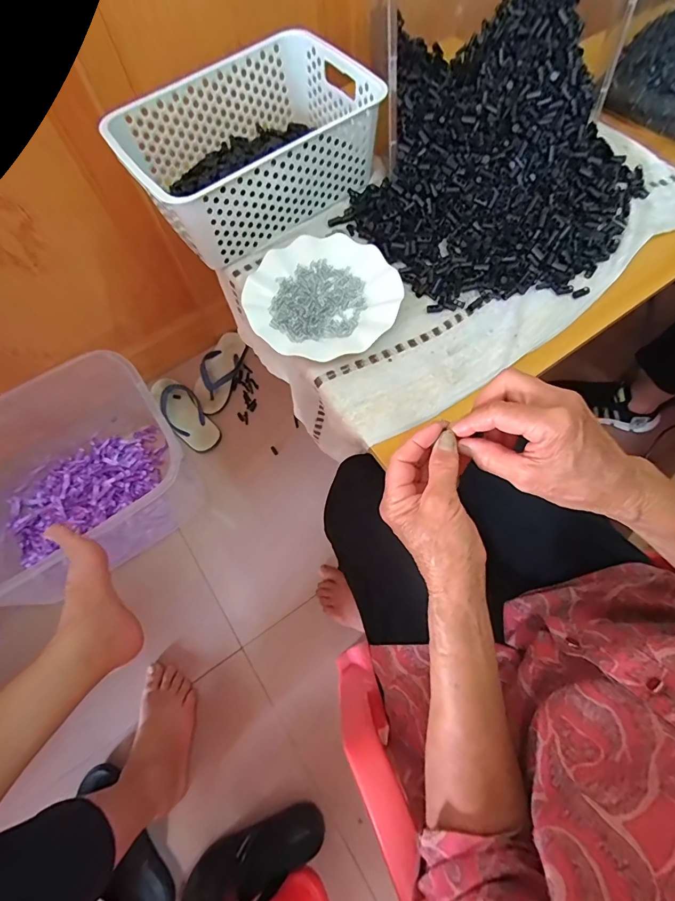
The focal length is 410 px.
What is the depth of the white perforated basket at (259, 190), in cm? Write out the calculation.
Edges: (150, 199), (385, 83)
Actual size ≈ 34.7 cm
Size in pixels = √((385 - 150)² + (199 - 83)²) = 262 px
Distance = focal length · actual size / size in pixels = 410 · 34.7 / 262 = 54.3 cm
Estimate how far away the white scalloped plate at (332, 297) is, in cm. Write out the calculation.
Edges: (241, 297), (403, 297)
Actual size ≈ 19.9 cm
Size in pixels = 403 - 241 = 162 px
Distance = focal length · actual size / size in pixels = 410 · 19.9 / 162 = 50.4 cm
